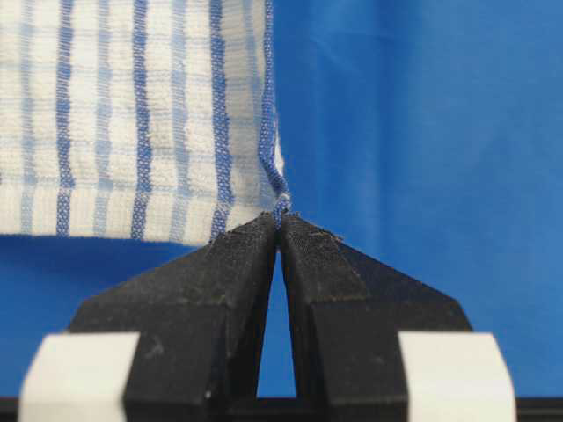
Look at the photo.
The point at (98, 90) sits 0.197 meters from the camera.
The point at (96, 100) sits 0.197 meters from the camera.
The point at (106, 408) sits 0.067 meters from the camera.
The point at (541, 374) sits 0.218 meters from the camera.
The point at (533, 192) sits 0.218 meters from the camera.
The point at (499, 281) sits 0.217 meters from the camera.
